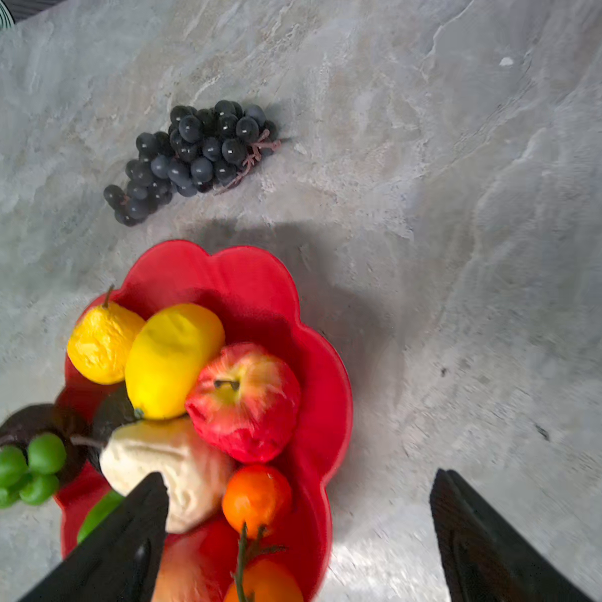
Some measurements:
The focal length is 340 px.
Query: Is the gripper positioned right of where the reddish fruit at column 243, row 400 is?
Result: yes
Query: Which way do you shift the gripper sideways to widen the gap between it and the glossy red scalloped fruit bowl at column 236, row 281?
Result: right
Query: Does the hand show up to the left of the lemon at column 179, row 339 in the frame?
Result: no
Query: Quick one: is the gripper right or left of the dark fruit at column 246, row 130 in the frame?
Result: right
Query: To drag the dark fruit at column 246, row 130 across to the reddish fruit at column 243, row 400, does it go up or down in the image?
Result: down
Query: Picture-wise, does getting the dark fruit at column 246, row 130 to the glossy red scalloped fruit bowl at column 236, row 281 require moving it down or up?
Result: down
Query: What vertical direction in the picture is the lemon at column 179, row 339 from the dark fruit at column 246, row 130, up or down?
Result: down
